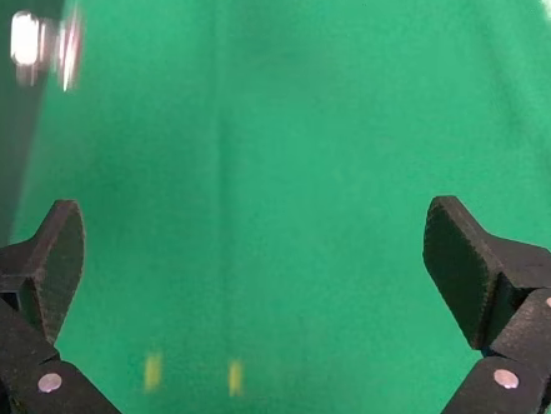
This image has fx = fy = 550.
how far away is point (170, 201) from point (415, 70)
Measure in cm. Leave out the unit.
27.6
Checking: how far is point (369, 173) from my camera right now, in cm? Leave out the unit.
49.2
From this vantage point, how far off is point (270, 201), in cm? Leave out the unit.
46.6
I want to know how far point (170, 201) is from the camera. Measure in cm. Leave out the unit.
45.1
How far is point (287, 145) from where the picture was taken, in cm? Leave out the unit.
48.9
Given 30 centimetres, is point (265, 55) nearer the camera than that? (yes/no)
no
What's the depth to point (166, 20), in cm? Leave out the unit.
51.3
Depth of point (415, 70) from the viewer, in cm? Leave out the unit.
54.5
